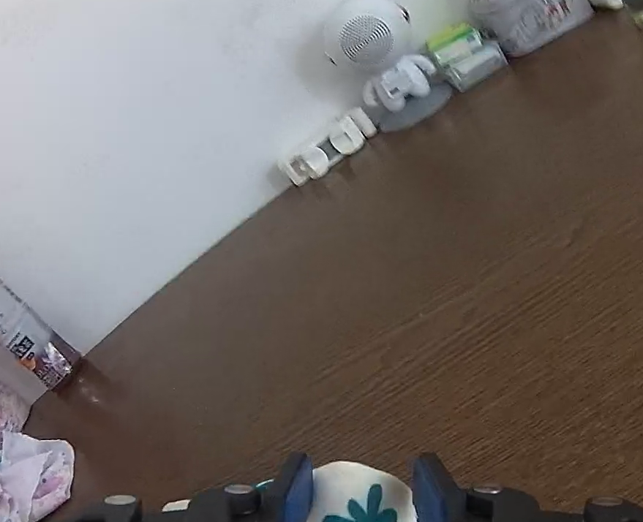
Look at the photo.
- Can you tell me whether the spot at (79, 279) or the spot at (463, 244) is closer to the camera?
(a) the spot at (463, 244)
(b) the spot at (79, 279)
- a
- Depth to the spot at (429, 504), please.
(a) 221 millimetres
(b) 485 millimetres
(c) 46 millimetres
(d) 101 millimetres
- d
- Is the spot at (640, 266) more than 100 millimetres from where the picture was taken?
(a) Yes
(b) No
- a
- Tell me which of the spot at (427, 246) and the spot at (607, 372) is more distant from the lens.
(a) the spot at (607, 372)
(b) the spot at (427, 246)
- b
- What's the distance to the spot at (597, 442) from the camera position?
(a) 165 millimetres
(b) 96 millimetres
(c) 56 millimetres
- a
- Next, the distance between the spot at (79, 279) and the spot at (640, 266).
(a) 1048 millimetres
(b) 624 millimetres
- b
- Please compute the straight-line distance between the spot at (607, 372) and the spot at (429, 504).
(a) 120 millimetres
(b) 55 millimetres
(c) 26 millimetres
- a
